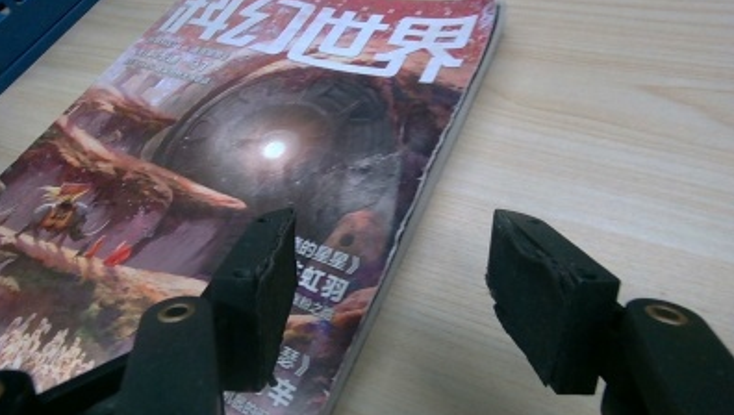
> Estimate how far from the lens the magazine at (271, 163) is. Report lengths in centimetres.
The depth is 16.5 cm.
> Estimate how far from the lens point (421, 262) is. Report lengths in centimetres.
The depth is 14.0 cm.
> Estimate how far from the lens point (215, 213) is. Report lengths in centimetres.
The depth is 15.4 cm.
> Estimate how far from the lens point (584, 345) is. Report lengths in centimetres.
The depth is 6.9 cm.
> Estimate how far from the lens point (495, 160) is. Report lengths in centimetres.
The depth is 15.6 cm.
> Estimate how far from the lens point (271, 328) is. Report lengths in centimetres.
The depth is 7.5 cm.
